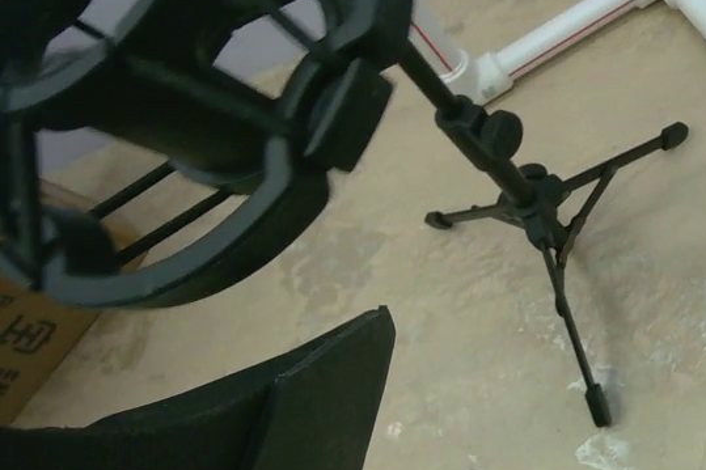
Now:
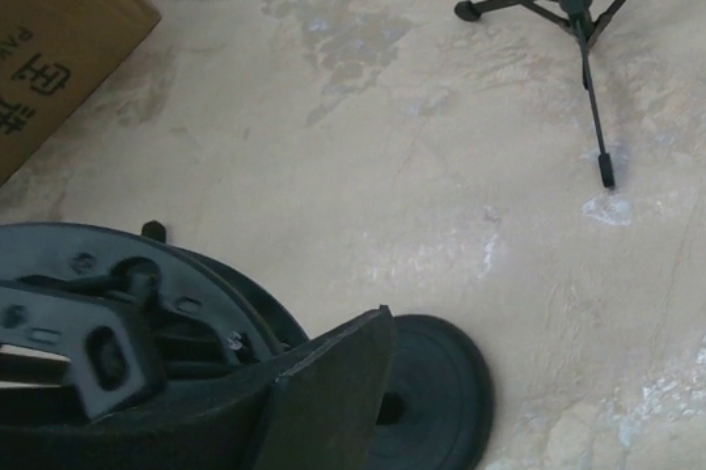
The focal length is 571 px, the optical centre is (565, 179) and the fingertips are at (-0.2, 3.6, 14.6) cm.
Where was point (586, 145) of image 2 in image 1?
[574, 372]
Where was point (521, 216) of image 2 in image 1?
[509, 468]
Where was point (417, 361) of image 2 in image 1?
out of view
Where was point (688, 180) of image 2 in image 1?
[694, 408]
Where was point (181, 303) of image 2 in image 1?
out of view
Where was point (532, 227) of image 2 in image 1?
out of view
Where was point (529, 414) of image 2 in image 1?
out of view
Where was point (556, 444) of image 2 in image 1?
out of view
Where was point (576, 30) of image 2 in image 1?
[542, 252]
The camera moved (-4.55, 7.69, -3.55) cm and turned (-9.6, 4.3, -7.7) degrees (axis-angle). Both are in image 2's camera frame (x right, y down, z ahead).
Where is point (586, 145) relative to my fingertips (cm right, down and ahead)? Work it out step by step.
Same point in image 1: (574, 372)
Lens distortion: small
Corrected for the turn = (574, 372) rotated by (9.6, -4.3, 7.7) degrees = (513, 268)
Disparity in y = 268 − 145 = 123 px
Pixels from centre = 268 − 179 = 89 px
Depth = (focal length × move down − pixels from centre × move ahead) ÷ disparity = (571 × 7.69 − 89 × (-3.55)) ÷ 123 = (4390.99 − (-315.95)) ÷ 123 = 4706.94 ÷ 123 = 38.3 cm
Right of the camera = (x − centre x) × depth ÷ focal length = (586 − 565) × 38.3 ÷ 571 = 1.4 cm
Down from the camera = (y − centre y) × depth ÷ focal length = (145 − 179) × 38.3 ÷ 571 = -2.3 cm
Offset = (right, down, depth) − fingertips = (1.4, -2.3, 38.3) − (-0.2, 3.6, 14.6) = (1.6, -5.9, 23.7) cm
Between the fingers? no
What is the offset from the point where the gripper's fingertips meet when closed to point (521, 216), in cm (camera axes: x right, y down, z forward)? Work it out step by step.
Same point in image 1: (509, 468)
Lens distortion: small
Corrected for the turn = (509, 468) rotated by (9.6, -4.3, 7.7) degrees = (440, 347)
Disparity in y = 347 − 216 = 131 px
Pixels from centre = 347 − 179 = 168 px
Depth = (focal length × move down − pixels from centre × move ahead) ÷ disparity = (571 × 7.69 − 168 × (-3.55)) ÷ 131 = (4390.99 − (-596.4)) ÷ 131 = 4987.39 ÷ 131 = 38.1 cm
Right of the camera = (x − centre x) × depth ÷ focal length = (521 − 565) × 38.1 ÷ 571 = -2.9 cm
Down from the camera = (y − centre y) × depth ÷ focal length = (216 − 179) × 38.1 ÷ 571 = 2.5 cm
Offset = (right, down, depth) − fingertips = (-2.9, 2.5, 38.1) − (-0.2, 3.6, 14.6) = (-2.7, -1.1, 23.5) cm
Between the fingers? no
